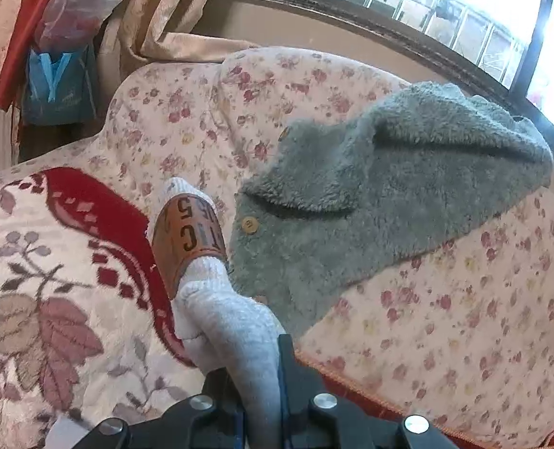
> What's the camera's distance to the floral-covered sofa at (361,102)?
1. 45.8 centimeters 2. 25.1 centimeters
1
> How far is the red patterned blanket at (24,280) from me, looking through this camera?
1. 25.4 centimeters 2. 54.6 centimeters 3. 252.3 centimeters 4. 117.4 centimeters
1
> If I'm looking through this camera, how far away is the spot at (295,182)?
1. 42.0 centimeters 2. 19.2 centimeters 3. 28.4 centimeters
1
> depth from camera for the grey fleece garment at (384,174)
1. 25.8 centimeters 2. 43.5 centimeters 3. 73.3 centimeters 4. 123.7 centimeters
2
